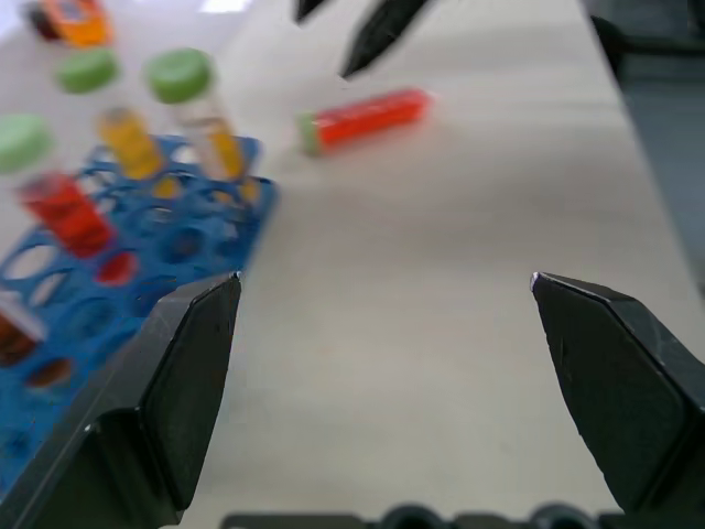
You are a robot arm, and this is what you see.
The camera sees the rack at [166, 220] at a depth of 26 centimetres.
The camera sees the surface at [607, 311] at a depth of 7 centimetres.
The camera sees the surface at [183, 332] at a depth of 7 centimetres.
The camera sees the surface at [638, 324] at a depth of 7 centimetres.
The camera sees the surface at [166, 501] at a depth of 7 centimetres.
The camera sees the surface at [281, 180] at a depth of 34 centimetres.
